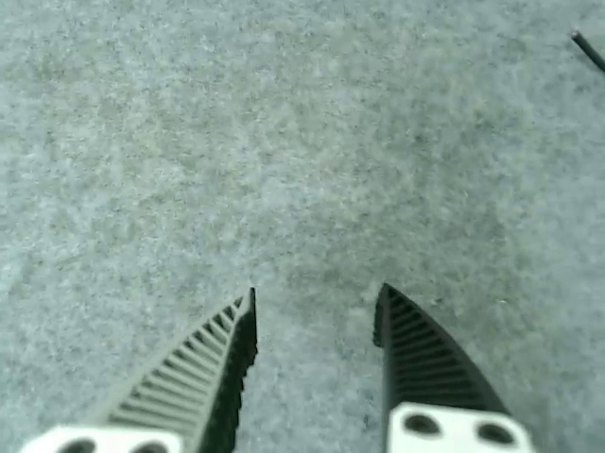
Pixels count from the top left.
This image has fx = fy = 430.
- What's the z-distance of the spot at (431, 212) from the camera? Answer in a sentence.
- Looking through the camera, the spot at (431, 212) is about 18.7 cm away.
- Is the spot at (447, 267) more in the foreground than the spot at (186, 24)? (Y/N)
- Y
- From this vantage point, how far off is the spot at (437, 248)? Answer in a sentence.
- The spot at (437, 248) appears at a camera distance of 18.4 cm.
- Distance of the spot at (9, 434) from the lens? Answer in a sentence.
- The camera is separated from the spot at (9, 434) by 17.0 cm.
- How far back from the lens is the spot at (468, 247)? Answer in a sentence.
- The camera's distance to the spot at (468, 247) comes out to 18.3 cm.
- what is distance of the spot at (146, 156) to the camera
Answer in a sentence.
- The spot at (146, 156) sits 19.6 cm from the camera.
